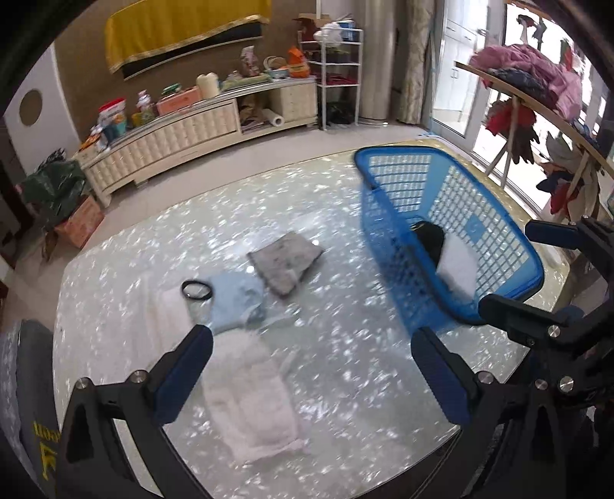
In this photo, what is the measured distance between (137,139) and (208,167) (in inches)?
20.83

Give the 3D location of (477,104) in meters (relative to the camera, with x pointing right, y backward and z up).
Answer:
(1.223, -1.112, 1.119)

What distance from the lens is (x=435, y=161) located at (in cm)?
30.5

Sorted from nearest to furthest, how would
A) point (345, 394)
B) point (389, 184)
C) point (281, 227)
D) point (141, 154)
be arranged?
1. point (345, 394)
2. point (389, 184)
3. point (281, 227)
4. point (141, 154)

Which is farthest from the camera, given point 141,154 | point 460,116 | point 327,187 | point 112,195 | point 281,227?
point 460,116

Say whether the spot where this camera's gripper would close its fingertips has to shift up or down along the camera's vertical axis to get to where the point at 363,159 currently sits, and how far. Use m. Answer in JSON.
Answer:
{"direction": "up", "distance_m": 0.159}

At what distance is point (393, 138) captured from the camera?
1493 millimetres

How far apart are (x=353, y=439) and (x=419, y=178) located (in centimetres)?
37.1

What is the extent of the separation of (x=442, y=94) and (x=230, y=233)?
2.388 meters

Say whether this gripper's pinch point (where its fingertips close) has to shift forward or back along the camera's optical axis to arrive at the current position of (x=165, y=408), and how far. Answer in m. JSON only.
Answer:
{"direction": "back", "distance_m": 0.074}

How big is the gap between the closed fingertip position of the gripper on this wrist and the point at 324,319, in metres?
0.159

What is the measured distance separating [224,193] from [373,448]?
0.488 meters

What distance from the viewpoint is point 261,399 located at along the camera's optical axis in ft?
0.733

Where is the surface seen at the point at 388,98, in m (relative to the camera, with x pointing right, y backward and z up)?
(0.641, -1.520, 1.292)

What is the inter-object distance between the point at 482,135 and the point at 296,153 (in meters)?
1.718

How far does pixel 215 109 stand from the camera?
114.5 cm

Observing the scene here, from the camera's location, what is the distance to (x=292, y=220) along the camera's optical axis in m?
0.389

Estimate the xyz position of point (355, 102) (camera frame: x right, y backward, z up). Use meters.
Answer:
(0.346, -1.496, 1.185)

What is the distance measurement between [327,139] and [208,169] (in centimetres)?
80.1

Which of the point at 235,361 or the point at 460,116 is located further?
the point at 460,116

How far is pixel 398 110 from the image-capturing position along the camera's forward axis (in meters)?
1.614

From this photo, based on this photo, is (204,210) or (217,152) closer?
(204,210)

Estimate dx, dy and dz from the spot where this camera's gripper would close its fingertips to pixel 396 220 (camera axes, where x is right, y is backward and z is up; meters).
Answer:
(0.081, -0.078, 0.069)

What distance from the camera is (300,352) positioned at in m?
0.258

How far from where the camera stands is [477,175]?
484 mm

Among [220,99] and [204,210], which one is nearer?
[204,210]

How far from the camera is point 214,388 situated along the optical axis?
0.749 ft
